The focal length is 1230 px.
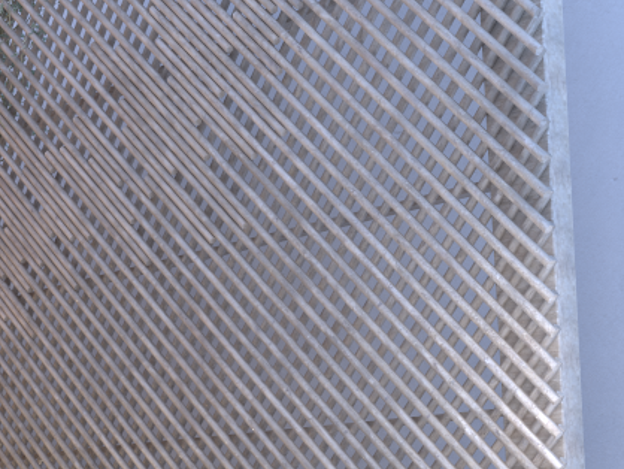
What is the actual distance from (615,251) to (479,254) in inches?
41.5

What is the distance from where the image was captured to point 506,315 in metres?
4.30

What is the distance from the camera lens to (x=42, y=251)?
242 inches

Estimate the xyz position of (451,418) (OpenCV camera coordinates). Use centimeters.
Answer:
(50, 64, 442)

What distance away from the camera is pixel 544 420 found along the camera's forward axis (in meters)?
4.14

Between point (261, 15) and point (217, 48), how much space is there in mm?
271

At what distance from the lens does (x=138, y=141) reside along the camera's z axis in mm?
5691

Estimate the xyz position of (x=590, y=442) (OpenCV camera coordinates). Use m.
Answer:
(1.19, 0.86, 5.22)

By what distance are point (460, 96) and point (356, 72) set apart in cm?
121

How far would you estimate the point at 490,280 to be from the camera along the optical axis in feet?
14.5

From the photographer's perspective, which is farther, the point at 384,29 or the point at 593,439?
the point at 593,439

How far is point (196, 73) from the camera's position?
5456mm

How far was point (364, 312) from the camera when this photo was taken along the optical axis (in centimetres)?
474

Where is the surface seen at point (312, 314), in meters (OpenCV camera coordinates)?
(0.00, 0.31, 4.92)

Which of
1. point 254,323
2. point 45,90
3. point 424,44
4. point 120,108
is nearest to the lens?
point 424,44

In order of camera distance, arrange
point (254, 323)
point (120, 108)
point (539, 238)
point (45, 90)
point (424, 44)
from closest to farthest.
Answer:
1. point (539, 238)
2. point (424, 44)
3. point (254, 323)
4. point (120, 108)
5. point (45, 90)

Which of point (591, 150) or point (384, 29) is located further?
point (591, 150)

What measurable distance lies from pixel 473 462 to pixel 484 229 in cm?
79

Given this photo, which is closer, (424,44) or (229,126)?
(424,44)

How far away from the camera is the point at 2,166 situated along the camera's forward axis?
6.42 m

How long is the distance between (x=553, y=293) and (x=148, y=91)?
221 cm

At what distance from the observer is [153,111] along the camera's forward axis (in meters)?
5.63

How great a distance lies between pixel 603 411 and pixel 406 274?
47.2 inches
